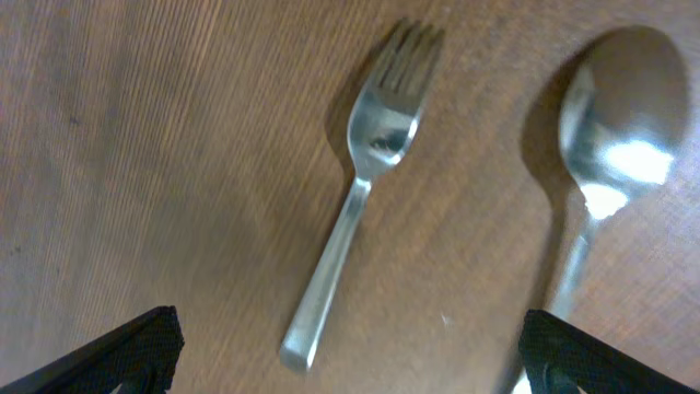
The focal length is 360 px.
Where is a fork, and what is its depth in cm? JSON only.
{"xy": [385, 115], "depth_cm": 15.8}
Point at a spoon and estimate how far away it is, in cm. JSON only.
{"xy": [623, 116], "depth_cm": 13.6}
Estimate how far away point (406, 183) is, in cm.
16.4
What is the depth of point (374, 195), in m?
0.17
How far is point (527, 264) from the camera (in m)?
0.16
